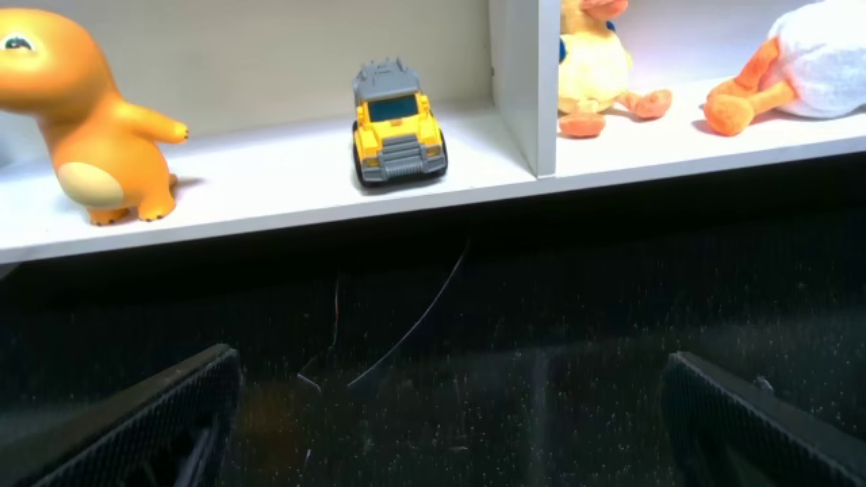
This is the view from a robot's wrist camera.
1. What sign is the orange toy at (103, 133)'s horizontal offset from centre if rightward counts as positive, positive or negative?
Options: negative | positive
negative
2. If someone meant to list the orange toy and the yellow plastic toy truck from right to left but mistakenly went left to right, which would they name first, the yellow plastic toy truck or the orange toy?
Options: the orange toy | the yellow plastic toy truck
the orange toy
